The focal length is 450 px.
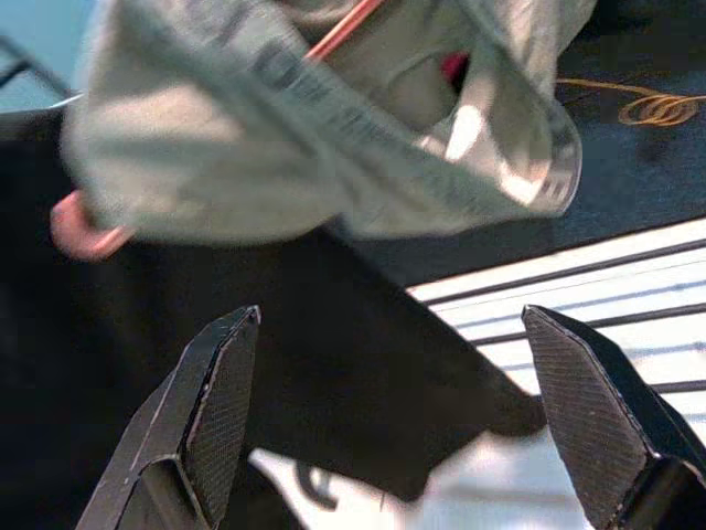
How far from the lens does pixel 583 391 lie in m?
0.085

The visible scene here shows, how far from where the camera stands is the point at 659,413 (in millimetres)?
70

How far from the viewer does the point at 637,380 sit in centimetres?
7.8

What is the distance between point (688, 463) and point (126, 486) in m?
0.082

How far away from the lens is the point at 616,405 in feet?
0.242

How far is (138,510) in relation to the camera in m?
0.064

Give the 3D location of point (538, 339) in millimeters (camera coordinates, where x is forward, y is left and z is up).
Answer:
(106, -44, -19)

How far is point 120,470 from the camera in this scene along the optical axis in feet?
0.215

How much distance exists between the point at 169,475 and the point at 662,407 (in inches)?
3.06

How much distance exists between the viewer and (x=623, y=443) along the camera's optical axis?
7.1 centimetres

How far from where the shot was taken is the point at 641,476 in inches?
2.65

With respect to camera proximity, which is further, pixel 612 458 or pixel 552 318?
pixel 552 318

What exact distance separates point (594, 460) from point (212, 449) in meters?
0.068

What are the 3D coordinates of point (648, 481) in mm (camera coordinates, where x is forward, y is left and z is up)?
(67, -44, -34)

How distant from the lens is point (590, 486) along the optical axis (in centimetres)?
8.2

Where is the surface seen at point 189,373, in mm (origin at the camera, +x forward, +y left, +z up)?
(80, 30, -21)
